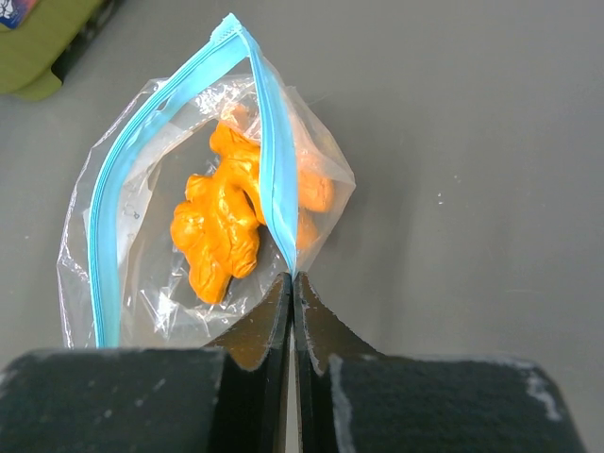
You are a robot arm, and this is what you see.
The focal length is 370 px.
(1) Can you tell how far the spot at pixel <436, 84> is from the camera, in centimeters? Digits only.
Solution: 24.7
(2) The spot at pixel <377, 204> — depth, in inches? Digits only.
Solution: 9.6
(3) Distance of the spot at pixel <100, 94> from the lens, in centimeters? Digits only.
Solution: 35.3
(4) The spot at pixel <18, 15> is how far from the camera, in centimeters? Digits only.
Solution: 30.6
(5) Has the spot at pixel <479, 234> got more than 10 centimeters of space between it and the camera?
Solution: Yep.
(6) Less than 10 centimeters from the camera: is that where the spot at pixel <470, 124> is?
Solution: Nope.
